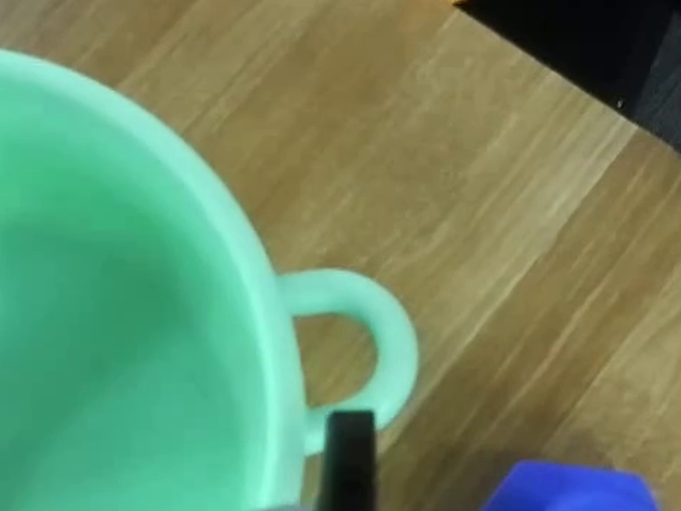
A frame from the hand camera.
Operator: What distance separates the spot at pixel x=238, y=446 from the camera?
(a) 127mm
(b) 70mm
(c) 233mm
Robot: c
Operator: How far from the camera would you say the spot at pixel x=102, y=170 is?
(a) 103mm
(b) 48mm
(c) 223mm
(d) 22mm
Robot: c
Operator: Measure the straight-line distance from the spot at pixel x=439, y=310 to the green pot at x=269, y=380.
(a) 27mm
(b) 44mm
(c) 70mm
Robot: c
